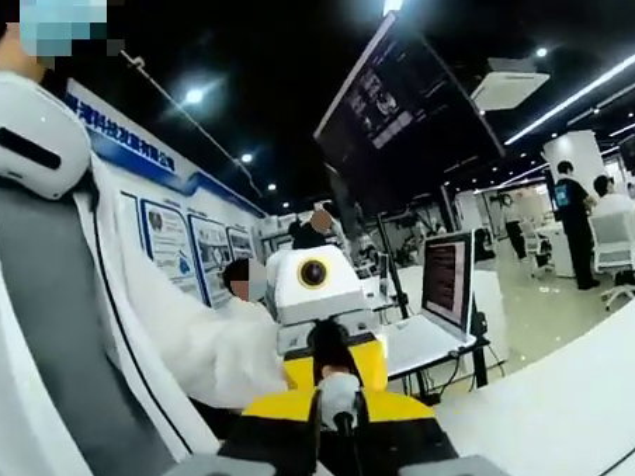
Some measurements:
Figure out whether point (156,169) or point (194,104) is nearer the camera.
point (156,169)
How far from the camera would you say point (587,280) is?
about 225 cm
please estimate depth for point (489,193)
about 509 cm
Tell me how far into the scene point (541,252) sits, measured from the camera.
about 339 cm
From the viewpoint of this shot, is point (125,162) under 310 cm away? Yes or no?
yes
